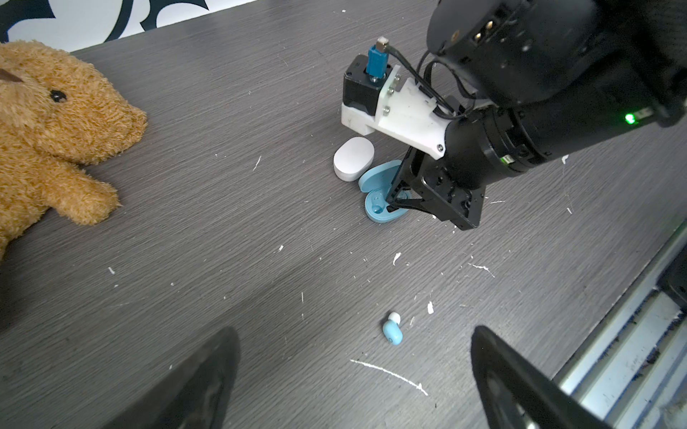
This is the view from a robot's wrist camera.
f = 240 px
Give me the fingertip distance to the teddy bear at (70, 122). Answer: 36.5 cm.
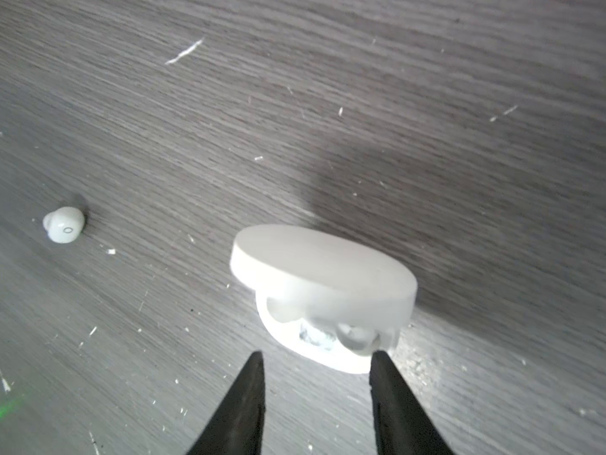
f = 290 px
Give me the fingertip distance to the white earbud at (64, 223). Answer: 16.6 cm.
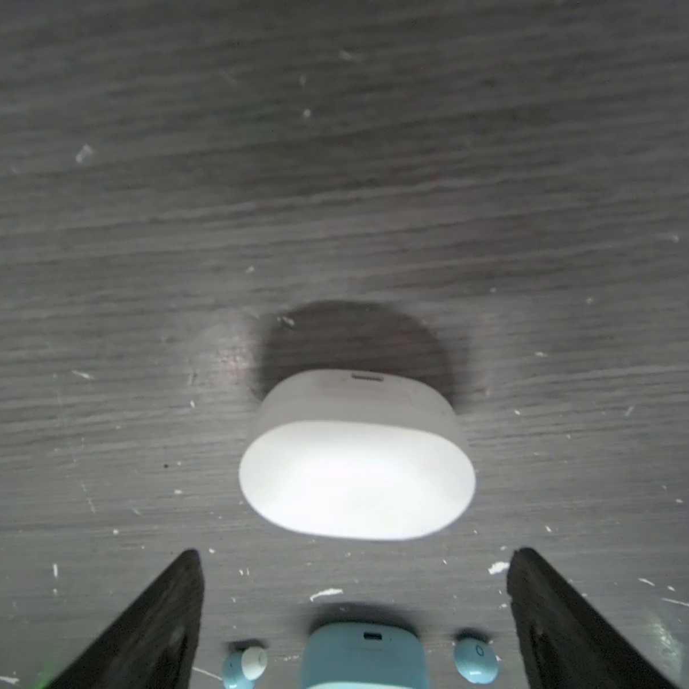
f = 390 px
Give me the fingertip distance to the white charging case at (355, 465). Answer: 2.5 cm.
